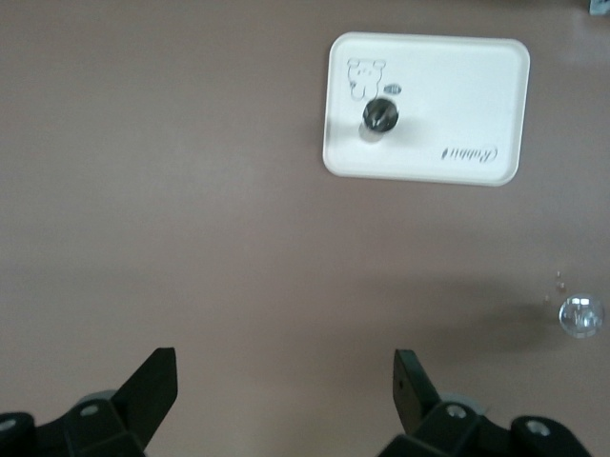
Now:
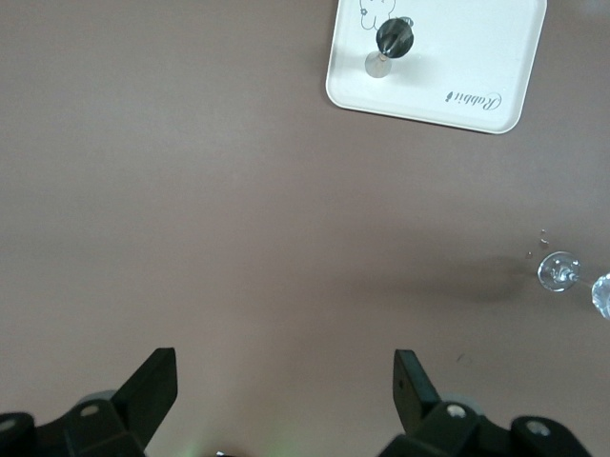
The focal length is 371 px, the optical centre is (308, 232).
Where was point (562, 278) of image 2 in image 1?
[586, 323]
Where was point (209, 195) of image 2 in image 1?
[221, 268]
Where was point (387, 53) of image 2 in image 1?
[377, 126]
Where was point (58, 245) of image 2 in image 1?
[85, 325]
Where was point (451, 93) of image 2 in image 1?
[446, 150]
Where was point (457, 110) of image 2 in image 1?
[454, 166]
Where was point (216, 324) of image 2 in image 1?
[237, 391]
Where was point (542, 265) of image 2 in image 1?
[562, 310]
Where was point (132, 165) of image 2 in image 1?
[149, 245]
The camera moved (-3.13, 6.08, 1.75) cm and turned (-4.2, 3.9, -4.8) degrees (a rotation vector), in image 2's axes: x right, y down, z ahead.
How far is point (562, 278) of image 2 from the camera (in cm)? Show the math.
In image 1: (586, 323)
Lens distortion: small
With the camera's turn undone = (586, 323) rotated by (4.2, -3.9, 4.8) degrees = (538, 312)
Parallax in y = 312 - 278 = 34 px
Pixels from centre = 312 - 232 = 80 px
Depth = (focal length * move down - pixels from centre * move ahead) / parallax = (371 * 6.08 - 80 * 1.75) / 34 = (2255.68 - 140) / 34 = 2115.68 / 34 = 62.2 cm
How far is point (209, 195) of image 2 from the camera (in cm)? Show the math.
In image 1: (221, 268)
Lens distortion: small
With the camera's turn undone = (221, 268) rotated by (4.2, -3.9, 4.8) degrees = (193, 233)
Parallax in y = 233 - 195 = 38 px
Pixels from centre = 233 - 232 = 1 px
Depth = (focal length * move down - pixels from centre * move ahead) / parallax = (371 * 6.08 - 1 * 1.75) / 38 = (2255.68 - 1.75) / 38 = 2253.93 / 38 = 59.3 cm
